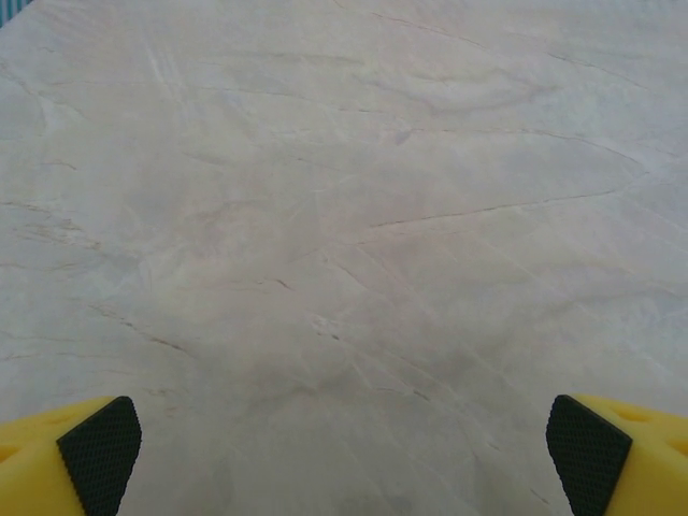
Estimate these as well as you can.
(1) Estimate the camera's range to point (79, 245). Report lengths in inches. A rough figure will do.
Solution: 6 in
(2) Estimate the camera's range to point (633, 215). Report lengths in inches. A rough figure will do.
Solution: 6 in
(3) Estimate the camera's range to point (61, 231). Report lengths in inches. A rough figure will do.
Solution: 7 in
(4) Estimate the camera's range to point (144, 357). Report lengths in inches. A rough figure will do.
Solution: 5 in
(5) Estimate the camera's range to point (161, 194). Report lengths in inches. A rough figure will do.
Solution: 7 in
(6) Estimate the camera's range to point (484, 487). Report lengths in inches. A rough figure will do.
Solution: 4 in
